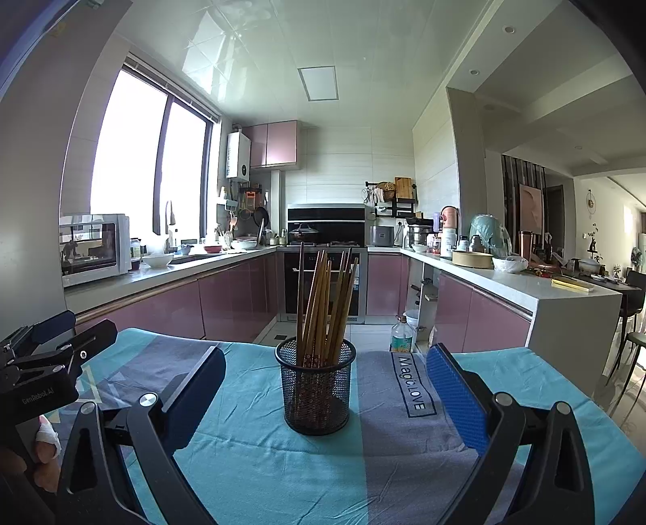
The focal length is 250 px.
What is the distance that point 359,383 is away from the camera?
339 millimetres

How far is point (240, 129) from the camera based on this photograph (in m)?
2.342

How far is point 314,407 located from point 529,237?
4.218 feet

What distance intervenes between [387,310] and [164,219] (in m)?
2.231

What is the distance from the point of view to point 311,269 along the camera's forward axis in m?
2.479

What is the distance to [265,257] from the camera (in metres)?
2.255

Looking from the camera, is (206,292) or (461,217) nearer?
(206,292)

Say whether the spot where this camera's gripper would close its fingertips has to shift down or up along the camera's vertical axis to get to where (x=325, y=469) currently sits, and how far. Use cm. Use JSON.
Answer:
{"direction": "down", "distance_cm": 14.6}

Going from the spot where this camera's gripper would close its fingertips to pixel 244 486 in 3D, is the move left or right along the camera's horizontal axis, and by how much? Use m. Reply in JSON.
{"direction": "left", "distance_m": 0.074}

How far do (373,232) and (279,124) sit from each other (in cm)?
170.2

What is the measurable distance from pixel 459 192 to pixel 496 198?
5.632ft

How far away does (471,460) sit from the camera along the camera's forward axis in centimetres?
16.7

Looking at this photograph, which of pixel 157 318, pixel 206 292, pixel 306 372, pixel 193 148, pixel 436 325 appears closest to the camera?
pixel 306 372

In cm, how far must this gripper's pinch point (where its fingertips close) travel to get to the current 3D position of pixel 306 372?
10.5

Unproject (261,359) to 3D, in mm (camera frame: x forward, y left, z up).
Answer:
(398, 107, -135)

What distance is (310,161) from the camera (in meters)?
2.794

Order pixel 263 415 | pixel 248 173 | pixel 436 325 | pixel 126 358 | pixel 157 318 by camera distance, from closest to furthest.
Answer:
pixel 263 415, pixel 126 358, pixel 157 318, pixel 436 325, pixel 248 173

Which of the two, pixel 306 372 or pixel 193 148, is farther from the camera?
pixel 193 148

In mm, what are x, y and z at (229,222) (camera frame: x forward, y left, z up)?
(2432, 1000, 606)

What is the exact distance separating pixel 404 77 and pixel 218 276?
210.5 centimetres

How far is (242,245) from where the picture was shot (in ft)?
6.763

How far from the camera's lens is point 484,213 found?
1.569 meters

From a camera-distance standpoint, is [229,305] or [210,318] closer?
[210,318]

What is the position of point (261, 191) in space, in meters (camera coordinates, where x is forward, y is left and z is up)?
(2.877, 0.784, 1.101)

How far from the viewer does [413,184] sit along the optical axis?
2669mm

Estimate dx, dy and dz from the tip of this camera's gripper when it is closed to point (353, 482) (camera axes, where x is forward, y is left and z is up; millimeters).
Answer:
(41, -25, -149)

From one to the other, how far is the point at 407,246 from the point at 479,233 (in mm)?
919
